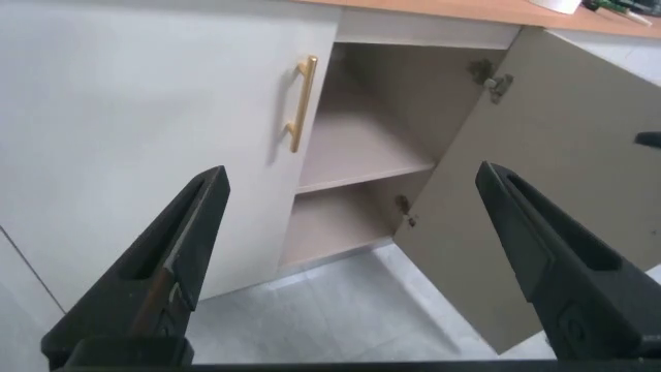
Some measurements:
* **point <605, 25> distance to camera:** 59.7 cm
* **sensor-to-point <633, 82> distance:** 46.3 cm
* **more distant: point <387, 238> or point <191, 39>:** Point <387, 238>
* **point <418, 67> distance from lens:** 78.0 cm
* **Euclidean point <418, 67>–point <387, 238>:** 47.0 cm
* **point <469, 354> depth:** 87.9 cm
* **depth to point <585, 72>:** 50.3 cm
